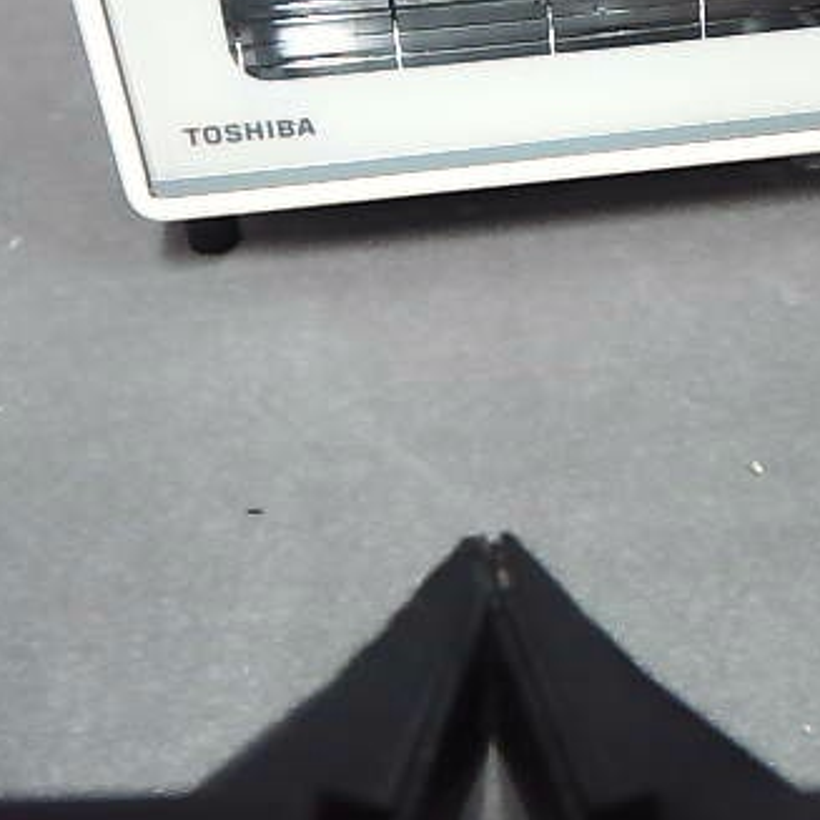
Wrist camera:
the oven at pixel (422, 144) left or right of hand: Left
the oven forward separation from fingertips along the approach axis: 27.4 centimetres
